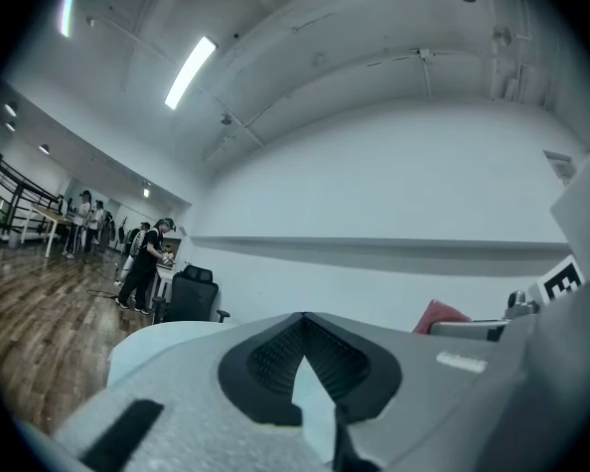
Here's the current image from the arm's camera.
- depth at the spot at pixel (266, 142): 219 cm
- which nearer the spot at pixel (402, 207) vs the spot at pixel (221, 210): the spot at pixel (402, 207)
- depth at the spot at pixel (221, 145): 233 cm
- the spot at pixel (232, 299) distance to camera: 147 cm
